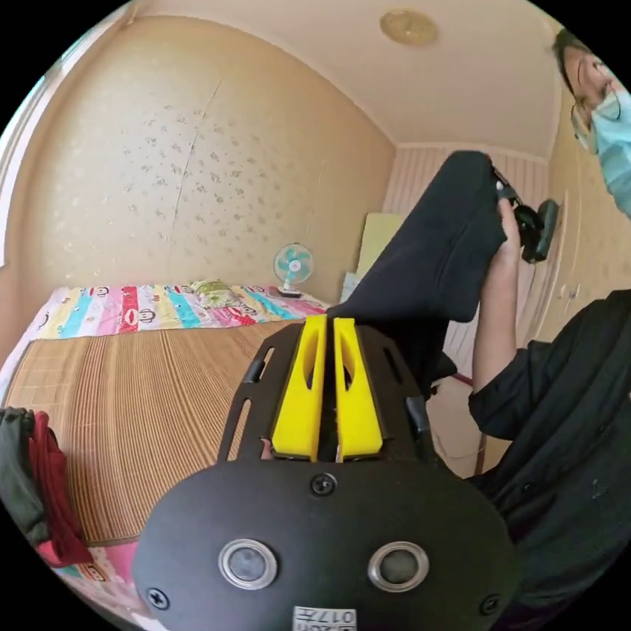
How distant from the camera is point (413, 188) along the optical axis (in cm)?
325.0

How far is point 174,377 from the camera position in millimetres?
897

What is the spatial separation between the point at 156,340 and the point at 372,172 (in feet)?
13.69

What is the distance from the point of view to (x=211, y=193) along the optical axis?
80.79 inches

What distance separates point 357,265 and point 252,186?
246.9cm

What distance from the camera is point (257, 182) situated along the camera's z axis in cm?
233.3

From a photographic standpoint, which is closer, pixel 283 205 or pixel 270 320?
pixel 270 320

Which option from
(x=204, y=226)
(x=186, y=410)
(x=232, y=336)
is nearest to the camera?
(x=186, y=410)

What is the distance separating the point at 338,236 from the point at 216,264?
6.822 ft

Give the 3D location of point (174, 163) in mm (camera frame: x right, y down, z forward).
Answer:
(-1555, -1627, 1638)

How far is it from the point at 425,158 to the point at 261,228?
3.35m

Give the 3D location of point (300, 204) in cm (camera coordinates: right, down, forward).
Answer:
(-24.1, -161.5, 283.8)

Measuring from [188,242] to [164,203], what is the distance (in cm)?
52.9

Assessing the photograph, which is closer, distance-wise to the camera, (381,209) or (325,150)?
(325,150)

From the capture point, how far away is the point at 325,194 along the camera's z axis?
118.19 inches

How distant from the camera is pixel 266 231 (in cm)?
269.1

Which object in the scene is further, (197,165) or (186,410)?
(197,165)

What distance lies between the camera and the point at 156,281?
2.00 m

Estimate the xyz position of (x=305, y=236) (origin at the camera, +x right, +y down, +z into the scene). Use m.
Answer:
(-0.173, -1.204, 3.096)

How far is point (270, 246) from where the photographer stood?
280.7cm

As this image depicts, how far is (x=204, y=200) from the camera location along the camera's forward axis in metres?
2.04

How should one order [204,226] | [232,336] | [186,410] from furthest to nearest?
1. [204,226]
2. [232,336]
3. [186,410]

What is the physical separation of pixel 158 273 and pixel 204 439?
2.12 meters
